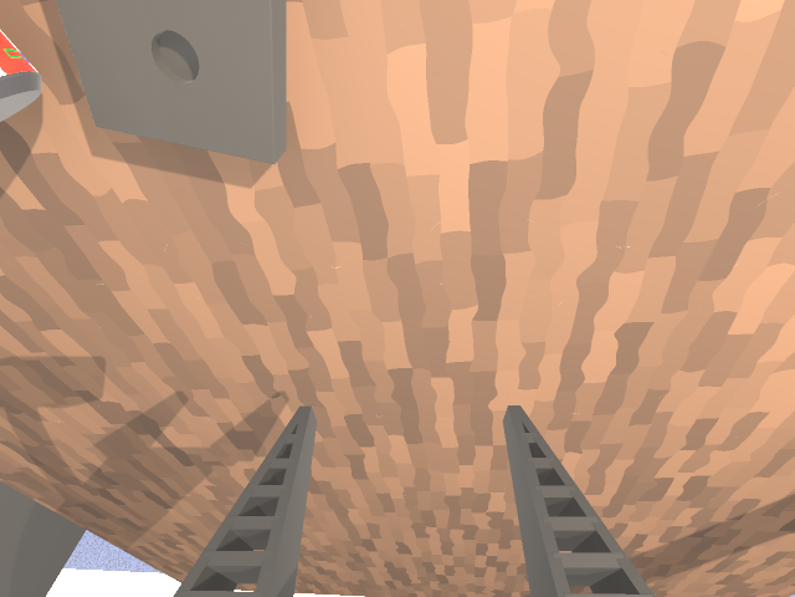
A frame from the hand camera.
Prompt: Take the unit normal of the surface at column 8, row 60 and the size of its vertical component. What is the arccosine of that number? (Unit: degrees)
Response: 75°

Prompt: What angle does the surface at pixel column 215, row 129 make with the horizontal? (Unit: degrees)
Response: 0°

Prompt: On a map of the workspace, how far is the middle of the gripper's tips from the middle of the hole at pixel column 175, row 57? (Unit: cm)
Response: 12 cm

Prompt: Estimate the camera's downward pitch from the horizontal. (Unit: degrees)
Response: 49°

